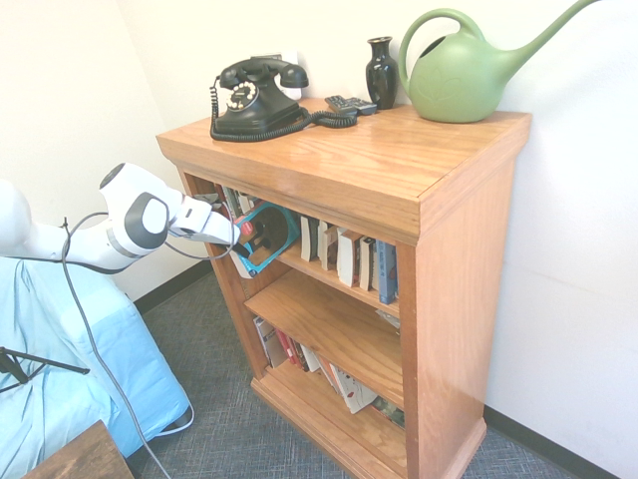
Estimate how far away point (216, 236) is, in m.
0.79
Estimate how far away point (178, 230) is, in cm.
79.5
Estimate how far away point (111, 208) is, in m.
0.70
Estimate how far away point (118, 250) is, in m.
0.70
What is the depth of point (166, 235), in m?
0.73
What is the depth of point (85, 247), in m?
0.72
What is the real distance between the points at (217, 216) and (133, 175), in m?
0.17
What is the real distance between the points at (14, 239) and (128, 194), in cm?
20.1
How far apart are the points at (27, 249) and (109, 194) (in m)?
0.16
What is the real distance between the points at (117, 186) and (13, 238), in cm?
20.0
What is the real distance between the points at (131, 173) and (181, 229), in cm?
14.0
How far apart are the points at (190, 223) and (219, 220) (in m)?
0.06
